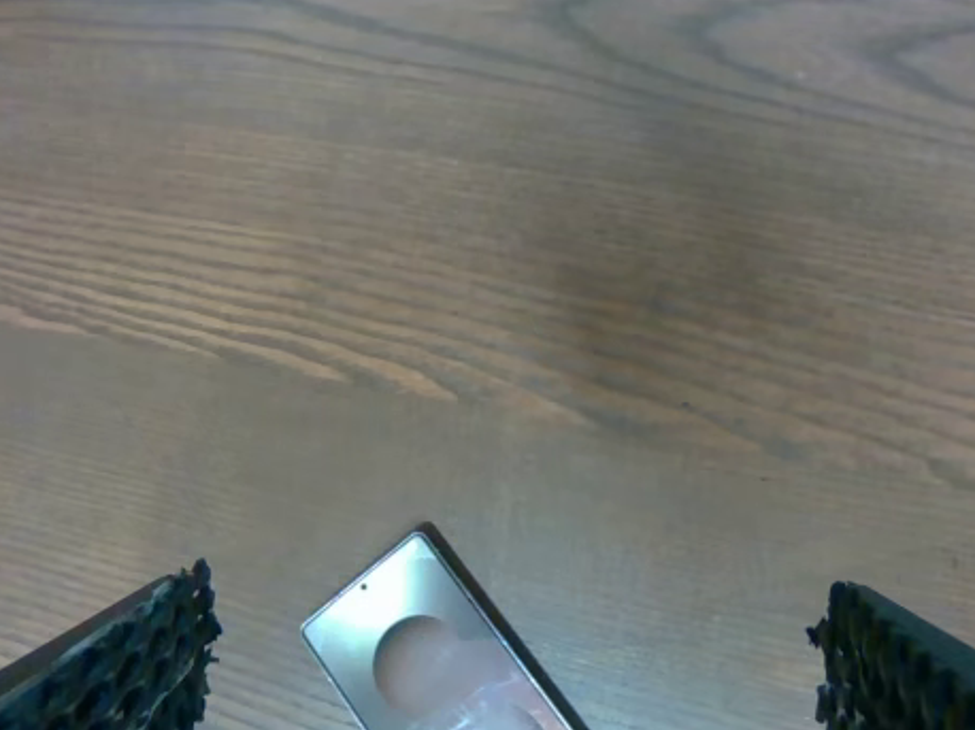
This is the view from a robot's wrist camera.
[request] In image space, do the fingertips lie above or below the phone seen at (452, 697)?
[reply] above
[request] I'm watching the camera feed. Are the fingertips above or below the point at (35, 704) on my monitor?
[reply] above
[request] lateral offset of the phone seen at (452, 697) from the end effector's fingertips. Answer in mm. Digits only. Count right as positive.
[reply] -37
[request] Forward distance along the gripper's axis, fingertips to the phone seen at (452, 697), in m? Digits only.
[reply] 0.154
